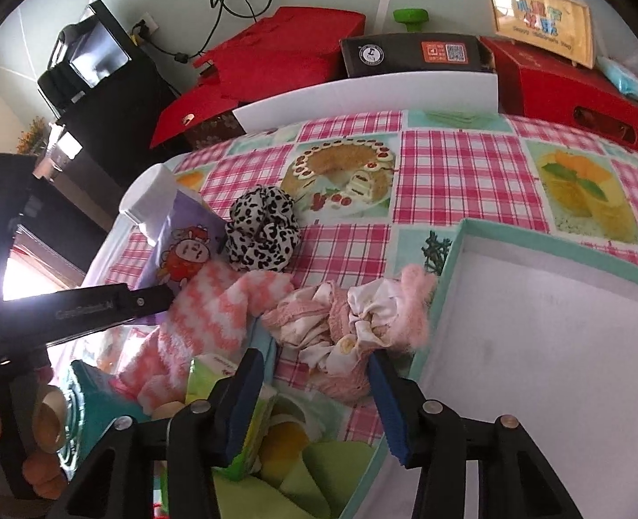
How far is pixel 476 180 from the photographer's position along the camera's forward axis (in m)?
0.19

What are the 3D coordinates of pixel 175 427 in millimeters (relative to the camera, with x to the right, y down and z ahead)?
(-42, 48, 59)

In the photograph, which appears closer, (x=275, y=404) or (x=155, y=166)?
(x=275, y=404)

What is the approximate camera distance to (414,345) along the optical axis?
10.7 centimetres

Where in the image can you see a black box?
[409, 54]

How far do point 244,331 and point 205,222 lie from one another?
3.62 inches

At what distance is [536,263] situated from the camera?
12.8 centimetres

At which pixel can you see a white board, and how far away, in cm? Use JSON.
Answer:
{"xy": [366, 96], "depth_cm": 31.7}

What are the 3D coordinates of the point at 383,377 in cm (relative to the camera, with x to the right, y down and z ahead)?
(2.4, 4.3, 9.2)

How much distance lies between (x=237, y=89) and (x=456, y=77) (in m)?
0.33

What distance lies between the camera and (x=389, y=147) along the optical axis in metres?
0.24

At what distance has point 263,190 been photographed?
0.20 metres

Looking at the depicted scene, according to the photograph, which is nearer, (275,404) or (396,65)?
(275,404)

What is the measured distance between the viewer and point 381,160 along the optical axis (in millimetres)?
236

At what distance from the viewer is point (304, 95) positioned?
1.134 ft

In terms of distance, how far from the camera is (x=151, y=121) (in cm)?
55.9

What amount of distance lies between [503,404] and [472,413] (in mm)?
18

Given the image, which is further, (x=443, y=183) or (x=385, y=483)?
(x=443, y=183)

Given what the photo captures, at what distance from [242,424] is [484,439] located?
8.0cm

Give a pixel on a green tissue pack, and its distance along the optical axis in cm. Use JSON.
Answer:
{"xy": [206, 379], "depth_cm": 11.9}
